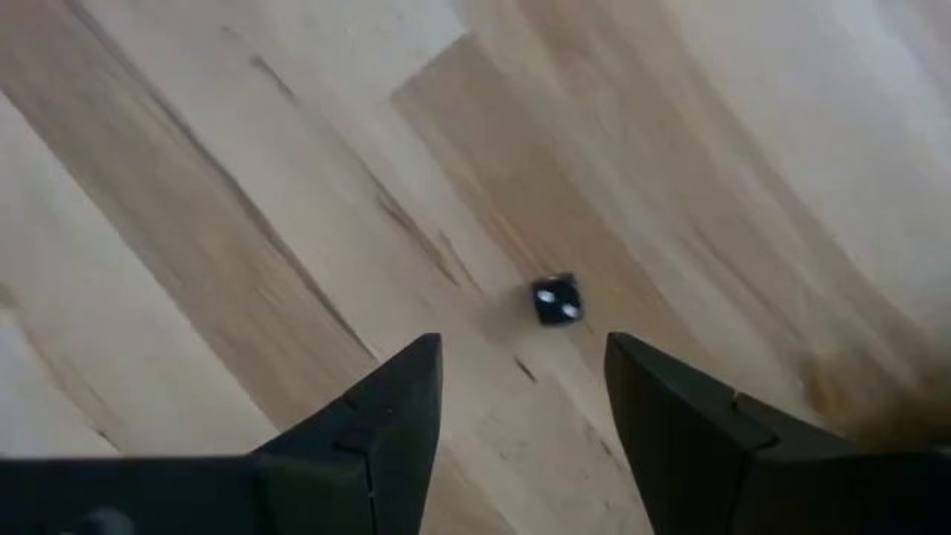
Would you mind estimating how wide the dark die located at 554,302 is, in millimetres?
14 millimeters.
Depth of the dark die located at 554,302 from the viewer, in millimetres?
148 millimeters.
